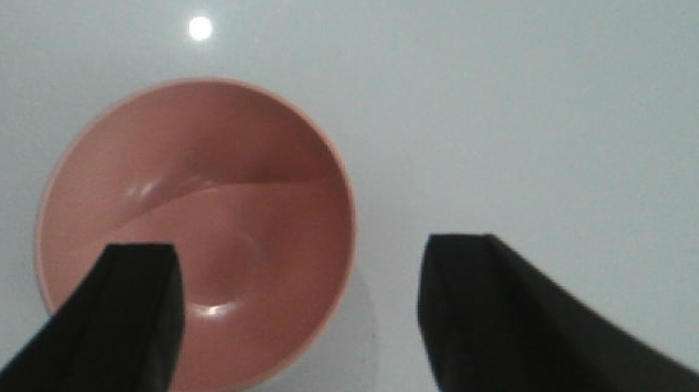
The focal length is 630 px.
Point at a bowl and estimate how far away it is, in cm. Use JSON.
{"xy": [208, 167], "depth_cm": 32.4}
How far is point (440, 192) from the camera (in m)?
0.339
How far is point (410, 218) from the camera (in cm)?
33.3
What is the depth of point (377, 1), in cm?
38.6
